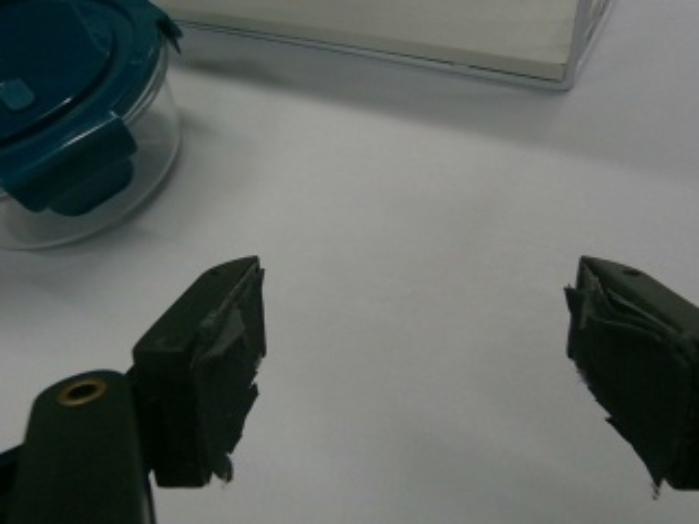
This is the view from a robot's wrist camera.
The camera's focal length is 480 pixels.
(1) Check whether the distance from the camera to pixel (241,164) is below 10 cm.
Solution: No
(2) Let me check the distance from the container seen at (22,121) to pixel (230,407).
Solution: Roughly 18.5 cm.
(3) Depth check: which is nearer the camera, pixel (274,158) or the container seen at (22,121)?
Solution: That would be the container seen at (22,121).
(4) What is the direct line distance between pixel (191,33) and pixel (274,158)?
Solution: My estimate is 16.6 cm.
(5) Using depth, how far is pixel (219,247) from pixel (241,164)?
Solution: approx 5.5 cm
